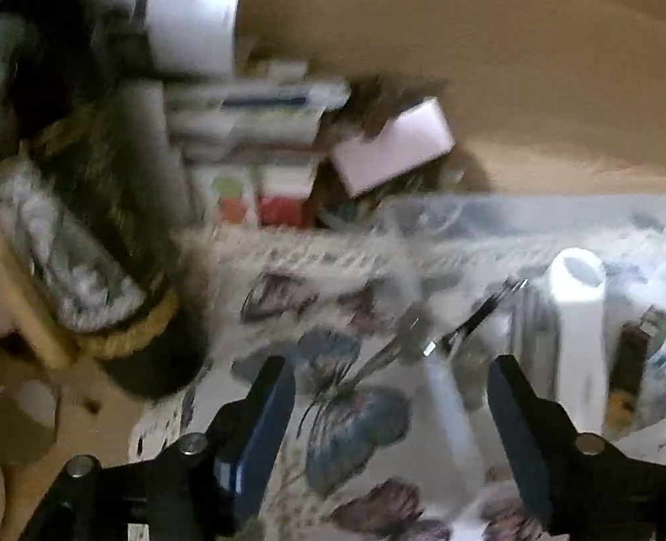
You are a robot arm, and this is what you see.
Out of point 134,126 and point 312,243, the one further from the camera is point 312,243.
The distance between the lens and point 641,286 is 26.4 cm.
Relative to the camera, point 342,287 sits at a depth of 24.9 cm.
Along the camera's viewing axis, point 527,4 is 22.6 cm out.
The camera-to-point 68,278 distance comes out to 14.0 cm.
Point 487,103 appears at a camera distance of 28.7 cm.
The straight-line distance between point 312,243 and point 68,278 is 14.1 cm.
